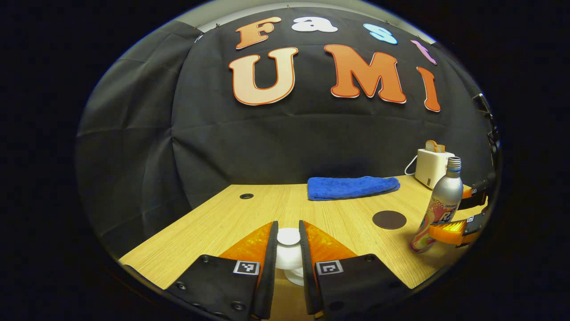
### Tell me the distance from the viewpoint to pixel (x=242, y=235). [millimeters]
288 mm

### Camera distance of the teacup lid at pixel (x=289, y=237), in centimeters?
11.1 cm

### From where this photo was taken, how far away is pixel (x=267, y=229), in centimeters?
12.3 cm

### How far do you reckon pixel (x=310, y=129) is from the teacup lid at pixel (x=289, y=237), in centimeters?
49.9 cm

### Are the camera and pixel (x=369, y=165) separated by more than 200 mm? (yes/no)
yes

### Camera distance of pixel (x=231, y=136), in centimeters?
58.7 cm

